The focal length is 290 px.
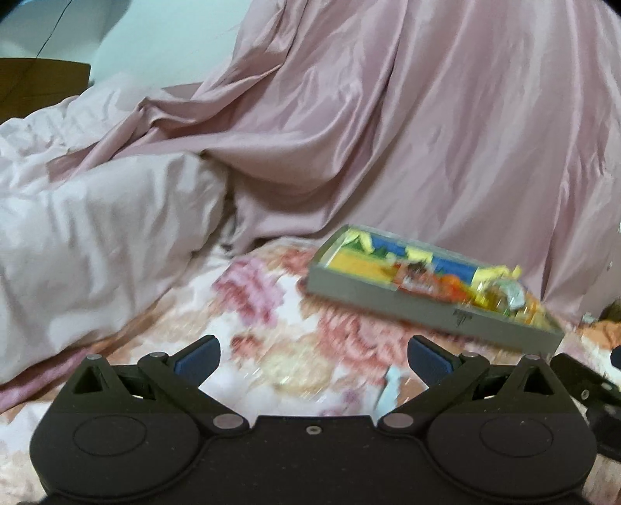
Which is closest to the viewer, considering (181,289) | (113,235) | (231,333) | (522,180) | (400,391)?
(113,235)

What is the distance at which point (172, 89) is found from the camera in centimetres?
71.2

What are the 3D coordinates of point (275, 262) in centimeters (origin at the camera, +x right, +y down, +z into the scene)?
(-5.4, -0.8, 40.7)

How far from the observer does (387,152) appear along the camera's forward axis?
61.4cm

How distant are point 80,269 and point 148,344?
0.12 meters

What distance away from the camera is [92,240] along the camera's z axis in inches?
8.70

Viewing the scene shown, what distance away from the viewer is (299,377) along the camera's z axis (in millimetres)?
280

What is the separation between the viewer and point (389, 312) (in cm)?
32.1

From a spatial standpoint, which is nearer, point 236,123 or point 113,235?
point 113,235

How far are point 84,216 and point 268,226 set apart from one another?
321 millimetres

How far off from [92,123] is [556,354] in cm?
95.2

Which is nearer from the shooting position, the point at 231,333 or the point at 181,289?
the point at 231,333

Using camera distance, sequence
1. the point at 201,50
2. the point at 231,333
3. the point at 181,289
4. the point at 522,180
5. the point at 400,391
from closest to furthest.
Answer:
the point at 400,391 → the point at 231,333 → the point at 181,289 → the point at 522,180 → the point at 201,50

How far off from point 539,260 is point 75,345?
94.5 centimetres

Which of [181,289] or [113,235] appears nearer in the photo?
[113,235]

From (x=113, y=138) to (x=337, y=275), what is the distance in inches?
15.98

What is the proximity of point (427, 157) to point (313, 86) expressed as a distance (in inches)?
11.70

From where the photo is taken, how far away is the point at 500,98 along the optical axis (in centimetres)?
46.4

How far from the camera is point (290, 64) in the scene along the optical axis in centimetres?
47.6

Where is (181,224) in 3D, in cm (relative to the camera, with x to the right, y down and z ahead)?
(-17.4, -5.7, 35.1)

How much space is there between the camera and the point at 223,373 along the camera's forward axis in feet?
0.92

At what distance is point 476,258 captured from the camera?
625 millimetres

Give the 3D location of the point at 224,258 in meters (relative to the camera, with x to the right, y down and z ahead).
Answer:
(-0.152, -0.015, 0.477)
